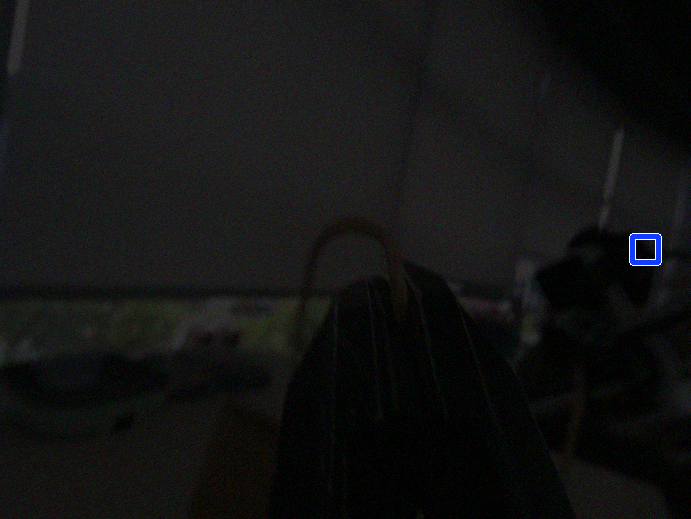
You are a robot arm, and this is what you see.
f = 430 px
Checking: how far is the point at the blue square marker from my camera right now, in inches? Roughly 11.2 inches from the viewpoint.
